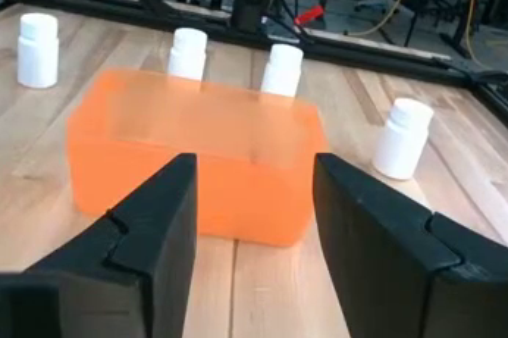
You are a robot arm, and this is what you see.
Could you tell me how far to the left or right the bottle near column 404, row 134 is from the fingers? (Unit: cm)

right 16.4 centimetres

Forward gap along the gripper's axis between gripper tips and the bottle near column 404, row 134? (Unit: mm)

approximately 317 millimetres

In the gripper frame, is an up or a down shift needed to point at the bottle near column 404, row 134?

down

